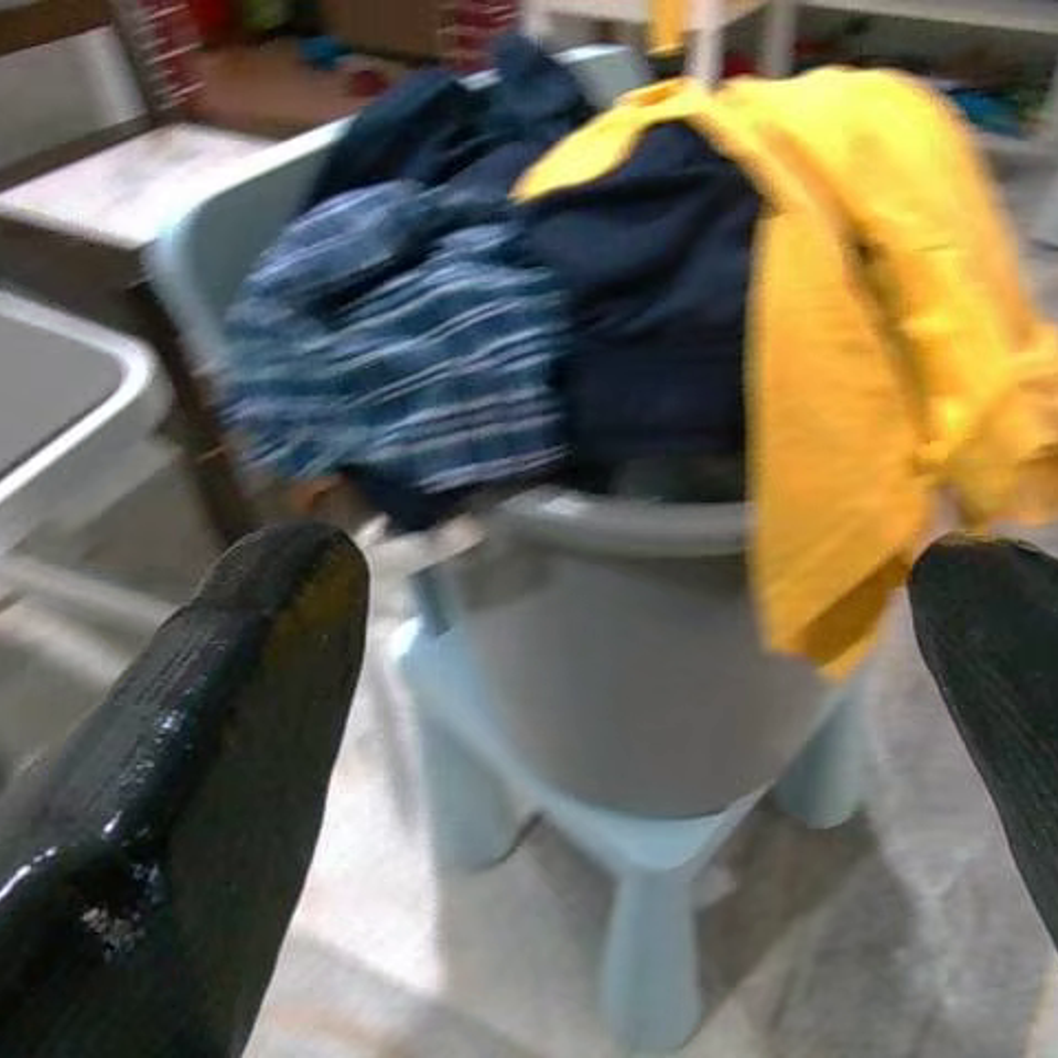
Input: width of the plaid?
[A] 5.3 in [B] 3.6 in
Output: A
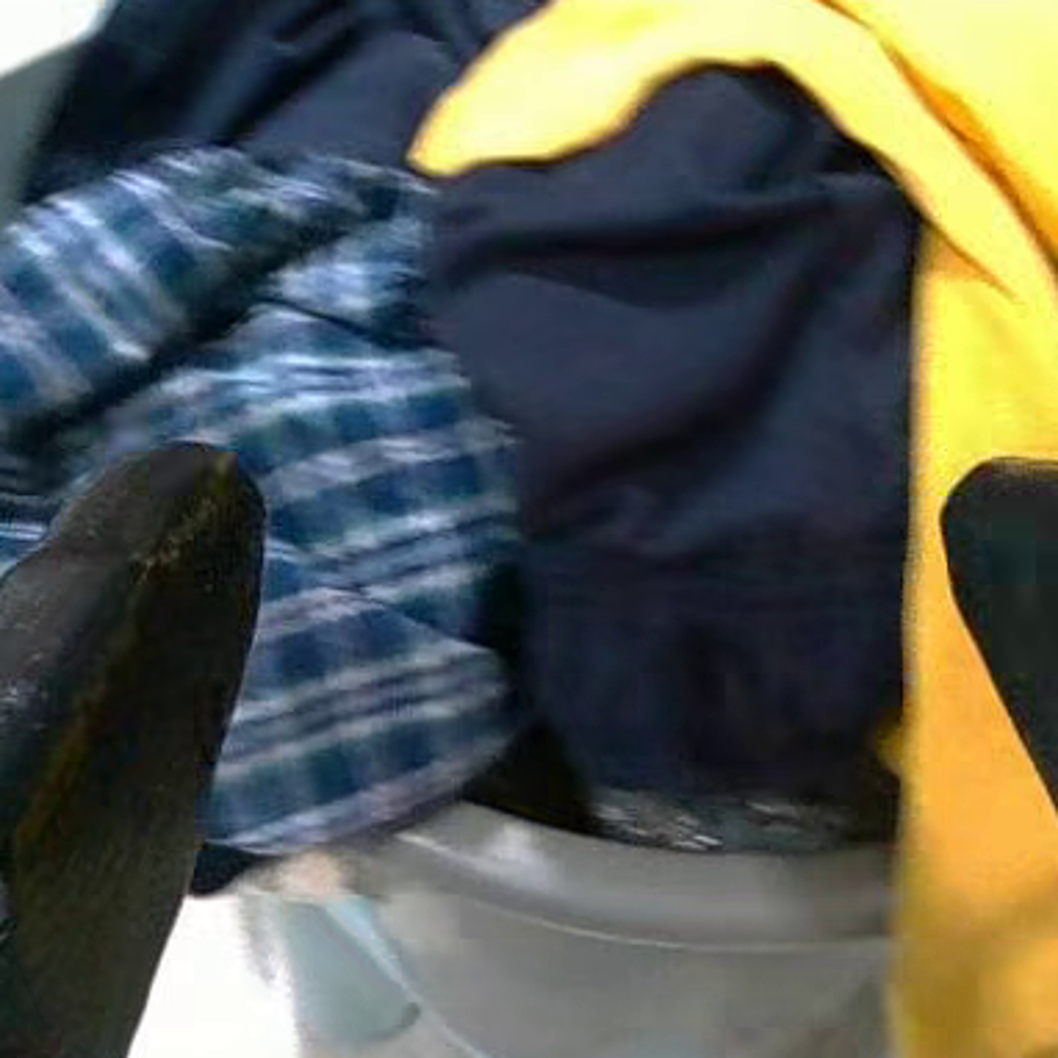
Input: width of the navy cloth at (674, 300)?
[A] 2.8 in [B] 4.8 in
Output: A
